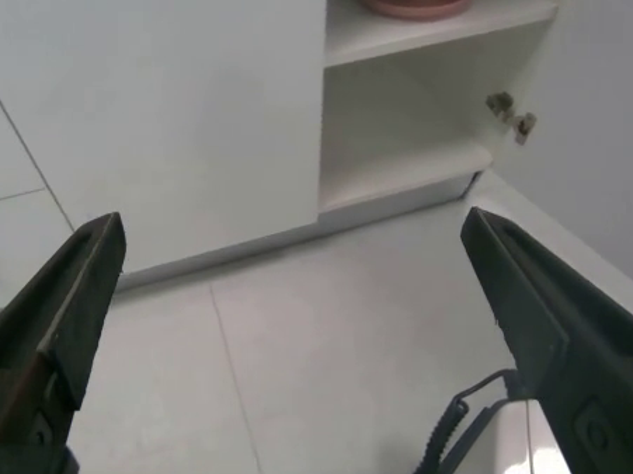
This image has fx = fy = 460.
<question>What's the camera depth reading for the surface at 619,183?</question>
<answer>It's about 70.7 cm away.</answer>
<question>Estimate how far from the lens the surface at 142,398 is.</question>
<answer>Around 69.6 cm.</answer>
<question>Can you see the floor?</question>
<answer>Yep.</answer>
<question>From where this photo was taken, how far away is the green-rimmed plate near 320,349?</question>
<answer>I can't tell, because I don't see any green-rimmed plate.</answer>
